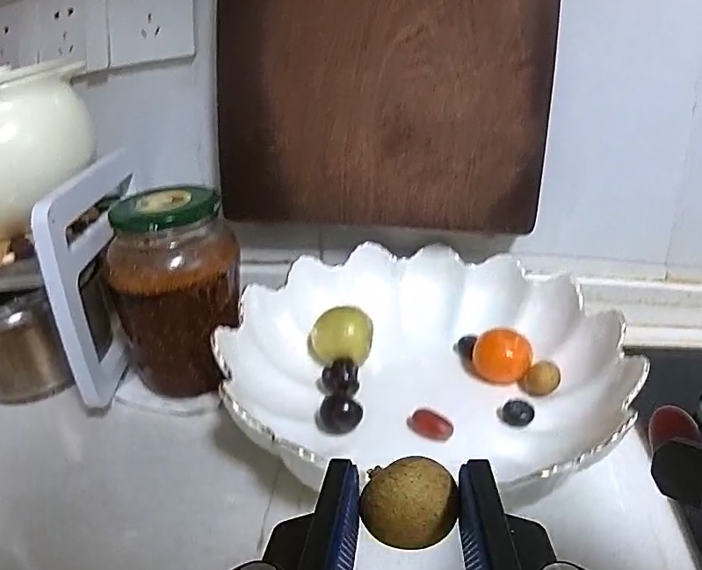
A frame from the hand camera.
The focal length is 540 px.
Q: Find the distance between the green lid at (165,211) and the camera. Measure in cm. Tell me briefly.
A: 34.6cm or so.
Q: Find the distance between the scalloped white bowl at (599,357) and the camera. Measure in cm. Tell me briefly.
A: 35.6cm or so.
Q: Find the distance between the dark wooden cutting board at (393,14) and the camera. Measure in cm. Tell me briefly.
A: 37.5cm or so.
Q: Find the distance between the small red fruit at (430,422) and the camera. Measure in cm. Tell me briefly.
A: 33.6cm or so.
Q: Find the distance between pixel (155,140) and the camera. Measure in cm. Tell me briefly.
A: 46.6cm or so.
